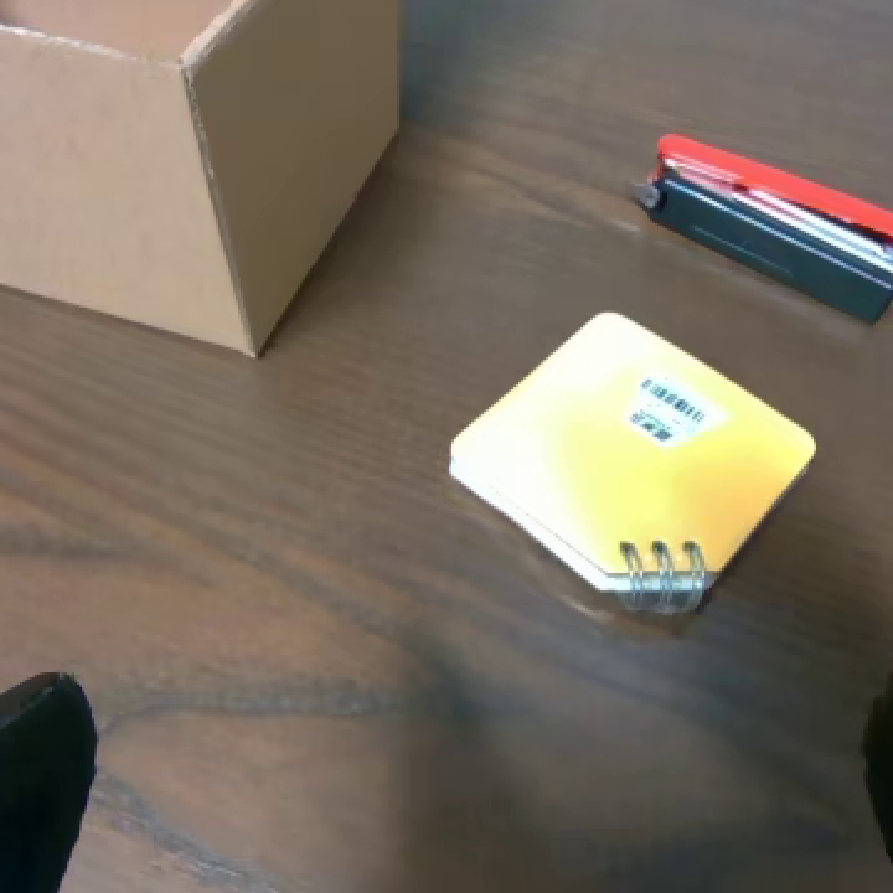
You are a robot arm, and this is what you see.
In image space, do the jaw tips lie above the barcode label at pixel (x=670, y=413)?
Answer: no
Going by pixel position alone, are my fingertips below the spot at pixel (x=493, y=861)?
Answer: no
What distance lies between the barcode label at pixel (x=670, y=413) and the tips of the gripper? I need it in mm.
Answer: 162 mm
